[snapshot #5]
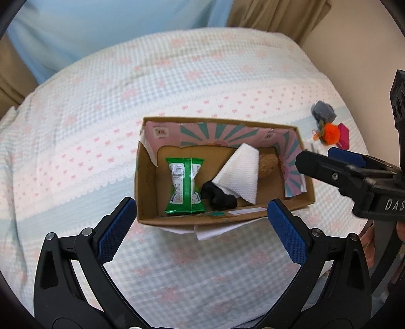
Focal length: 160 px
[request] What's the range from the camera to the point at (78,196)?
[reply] 28.4 cm.
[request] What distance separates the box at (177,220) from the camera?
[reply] 22.0 cm.
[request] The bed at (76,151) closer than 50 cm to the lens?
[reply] Yep.
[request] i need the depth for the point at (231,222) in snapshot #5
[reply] 22.5 cm.
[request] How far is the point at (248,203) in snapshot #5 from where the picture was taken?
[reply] 31.7 cm.
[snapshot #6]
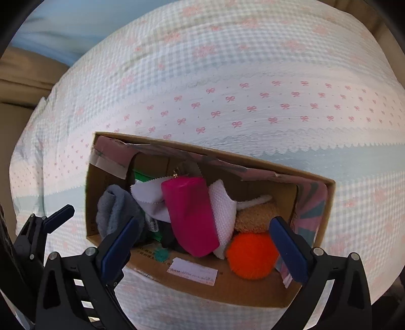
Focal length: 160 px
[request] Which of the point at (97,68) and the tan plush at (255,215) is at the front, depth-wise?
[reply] The tan plush at (255,215).
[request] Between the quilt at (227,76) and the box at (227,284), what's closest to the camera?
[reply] The box.
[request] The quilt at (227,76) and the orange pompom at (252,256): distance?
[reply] 27.3 cm.
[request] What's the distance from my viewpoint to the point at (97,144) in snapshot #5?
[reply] 33.8 cm.
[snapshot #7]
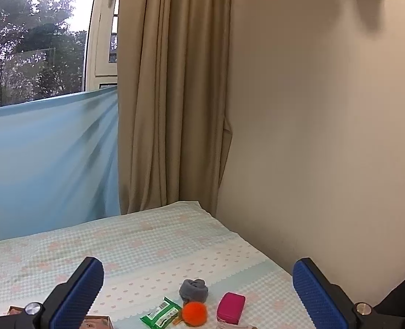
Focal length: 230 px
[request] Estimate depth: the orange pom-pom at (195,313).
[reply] 51.3 cm.
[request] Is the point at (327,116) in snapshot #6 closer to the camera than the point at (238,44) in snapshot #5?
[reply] Yep.
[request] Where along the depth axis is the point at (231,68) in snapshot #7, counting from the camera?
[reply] 107.5 cm.
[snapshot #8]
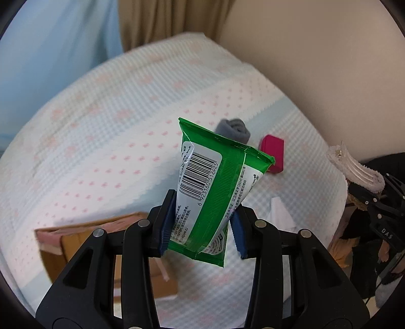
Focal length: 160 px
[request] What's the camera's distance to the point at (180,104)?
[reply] 46.8 cm.
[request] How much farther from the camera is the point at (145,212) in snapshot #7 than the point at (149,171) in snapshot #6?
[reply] 78.1 cm.
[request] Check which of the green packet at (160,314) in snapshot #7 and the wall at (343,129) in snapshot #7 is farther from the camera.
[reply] The wall.
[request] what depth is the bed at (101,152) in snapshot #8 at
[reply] 38.0 cm.
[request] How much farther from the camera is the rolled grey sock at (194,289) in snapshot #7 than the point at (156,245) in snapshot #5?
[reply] 30.9 cm.
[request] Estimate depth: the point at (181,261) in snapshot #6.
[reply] 18.8 cm.
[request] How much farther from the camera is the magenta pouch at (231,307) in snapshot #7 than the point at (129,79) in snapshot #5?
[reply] 12.9 cm.
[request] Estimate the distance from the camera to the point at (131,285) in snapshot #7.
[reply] 63.1 cm.
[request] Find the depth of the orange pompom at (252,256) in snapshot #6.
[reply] 16.3 cm.
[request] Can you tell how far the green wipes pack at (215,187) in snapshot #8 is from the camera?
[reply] 9.5 cm.
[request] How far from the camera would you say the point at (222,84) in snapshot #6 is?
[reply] 23.1 cm.
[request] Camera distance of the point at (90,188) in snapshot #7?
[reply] 111.4 cm.
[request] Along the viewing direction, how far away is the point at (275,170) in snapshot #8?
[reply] 40.2 cm.
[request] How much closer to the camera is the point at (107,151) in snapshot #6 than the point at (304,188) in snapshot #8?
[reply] 23.0 cm.
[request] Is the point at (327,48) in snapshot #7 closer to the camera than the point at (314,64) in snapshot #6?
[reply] Nope.
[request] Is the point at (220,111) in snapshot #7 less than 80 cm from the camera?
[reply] Nope.
